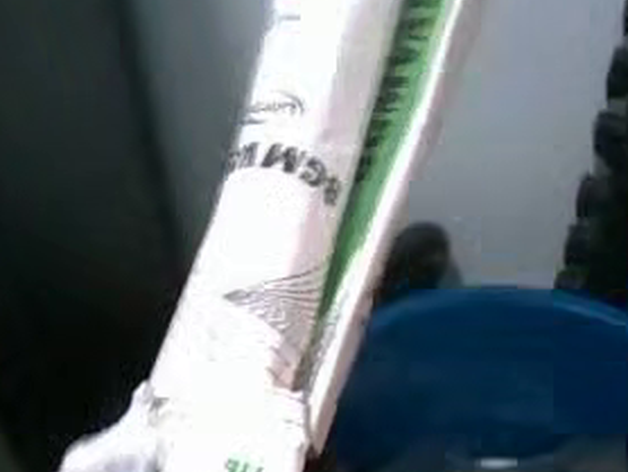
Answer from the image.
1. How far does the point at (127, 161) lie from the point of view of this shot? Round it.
Somewhere near 85 cm.
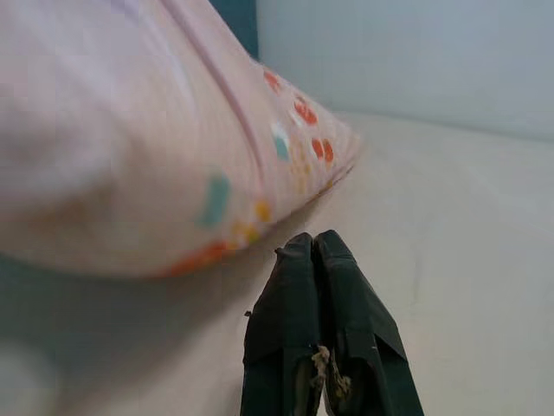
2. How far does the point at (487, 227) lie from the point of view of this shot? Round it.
Somewhere near 43 cm.
